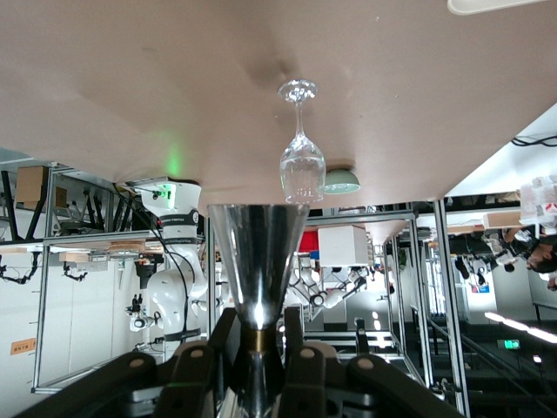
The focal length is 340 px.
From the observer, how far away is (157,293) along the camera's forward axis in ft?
3.310

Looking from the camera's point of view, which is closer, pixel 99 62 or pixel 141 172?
pixel 99 62

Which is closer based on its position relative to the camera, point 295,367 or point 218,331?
point 295,367

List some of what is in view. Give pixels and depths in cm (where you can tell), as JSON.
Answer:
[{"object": "glass", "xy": [301, 155]}, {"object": "bowl", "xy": [341, 179], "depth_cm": 104.4}, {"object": "jigger", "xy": [258, 261], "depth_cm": 11.8}]

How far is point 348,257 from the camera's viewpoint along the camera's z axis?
7.870 feet

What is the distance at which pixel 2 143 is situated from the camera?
74.3 cm

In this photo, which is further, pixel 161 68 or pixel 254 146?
pixel 254 146

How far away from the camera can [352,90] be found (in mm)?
599

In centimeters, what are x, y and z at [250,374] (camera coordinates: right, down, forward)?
(-1.2, 6.2, 12.8)

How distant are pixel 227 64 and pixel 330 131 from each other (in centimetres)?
32.9

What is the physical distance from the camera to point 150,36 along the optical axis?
0.440m

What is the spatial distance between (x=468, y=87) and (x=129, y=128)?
669 millimetres

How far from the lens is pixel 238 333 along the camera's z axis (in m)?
0.150

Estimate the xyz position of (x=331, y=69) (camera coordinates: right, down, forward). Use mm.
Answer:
(79, -227, 532)

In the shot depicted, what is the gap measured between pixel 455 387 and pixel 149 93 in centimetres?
160.3

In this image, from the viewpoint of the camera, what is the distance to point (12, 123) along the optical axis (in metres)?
0.654

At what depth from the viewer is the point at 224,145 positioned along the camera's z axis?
2.721 feet

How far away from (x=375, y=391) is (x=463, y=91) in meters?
0.662
